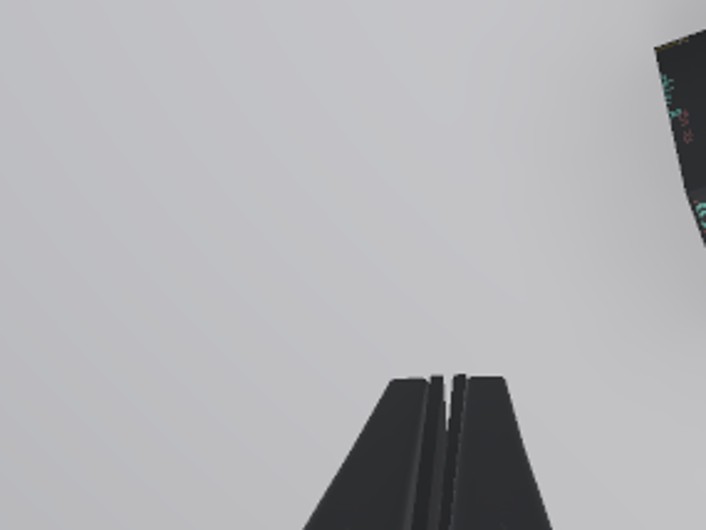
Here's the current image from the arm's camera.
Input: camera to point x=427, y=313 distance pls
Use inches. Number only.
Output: 10.2
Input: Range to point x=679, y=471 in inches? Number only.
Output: 10.6
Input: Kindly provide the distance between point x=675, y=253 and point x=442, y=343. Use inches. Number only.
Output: 2.0
